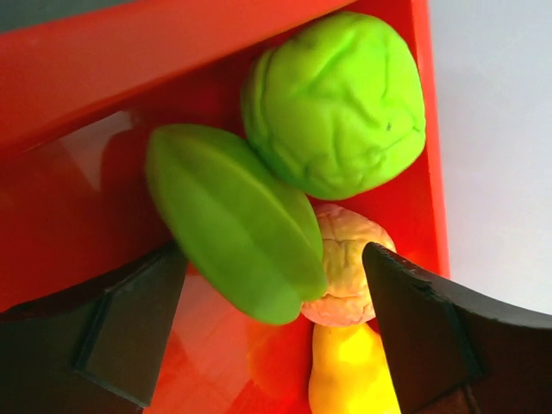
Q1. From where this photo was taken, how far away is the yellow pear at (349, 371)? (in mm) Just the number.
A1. 214

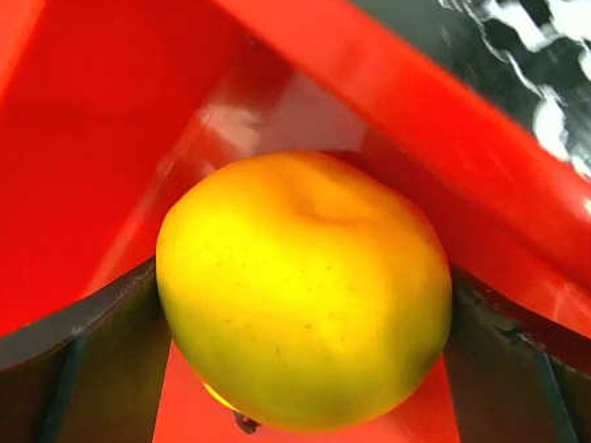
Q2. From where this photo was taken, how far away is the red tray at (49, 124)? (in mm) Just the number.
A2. 129

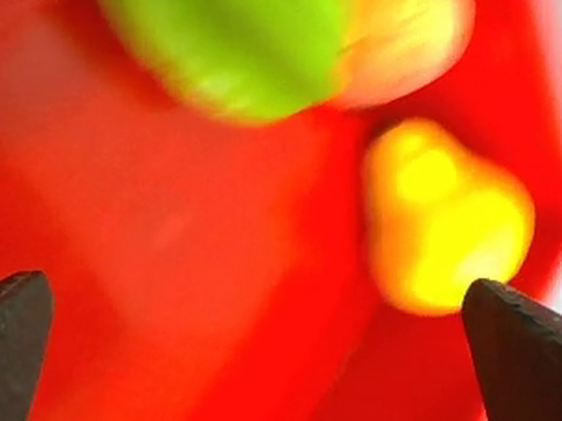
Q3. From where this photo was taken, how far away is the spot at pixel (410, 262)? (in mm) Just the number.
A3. 338

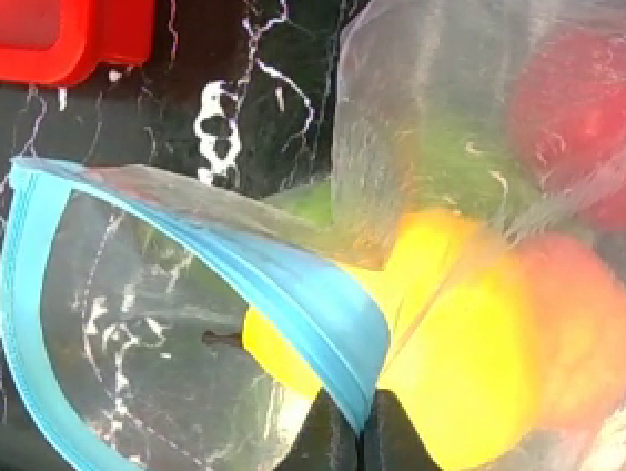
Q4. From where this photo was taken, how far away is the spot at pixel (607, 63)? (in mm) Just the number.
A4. 344

